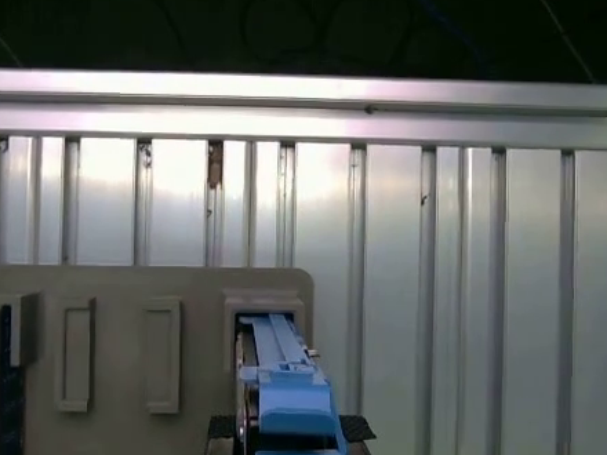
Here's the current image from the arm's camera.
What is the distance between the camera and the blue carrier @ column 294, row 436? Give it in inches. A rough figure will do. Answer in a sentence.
In this image, the depth of the blue carrier @ column 294, row 436 is roughly 5 in.
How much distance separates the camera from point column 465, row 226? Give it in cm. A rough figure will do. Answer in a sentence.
The distance between the lens and point column 465, row 226 is 32 cm.
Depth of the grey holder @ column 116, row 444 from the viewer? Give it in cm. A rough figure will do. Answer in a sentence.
The distance from the camera to the grey holder @ column 116, row 444 is 28 cm.
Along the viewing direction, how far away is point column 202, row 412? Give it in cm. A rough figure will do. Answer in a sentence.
Relative to the camera, point column 202, row 412 sits at a depth of 29 cm.
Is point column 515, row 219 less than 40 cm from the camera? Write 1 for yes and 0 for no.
1
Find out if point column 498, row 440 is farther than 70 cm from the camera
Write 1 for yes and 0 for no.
0
